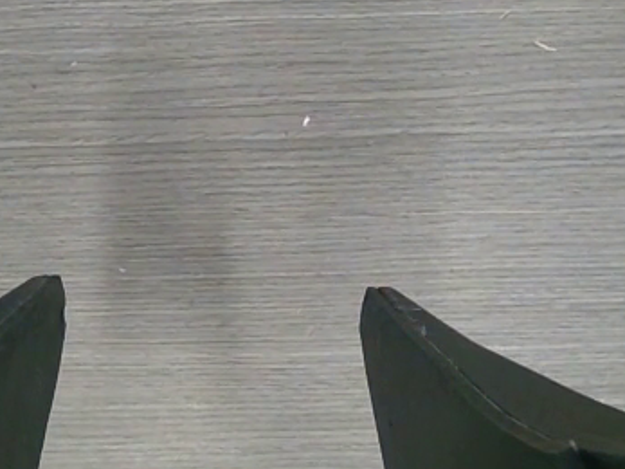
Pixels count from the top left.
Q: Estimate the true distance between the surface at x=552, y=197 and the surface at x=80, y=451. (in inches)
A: approximately 8.2 inches
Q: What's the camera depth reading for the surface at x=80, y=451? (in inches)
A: approximately 10.6 inches
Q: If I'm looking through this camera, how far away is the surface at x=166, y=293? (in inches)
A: approximately 10.7 inches
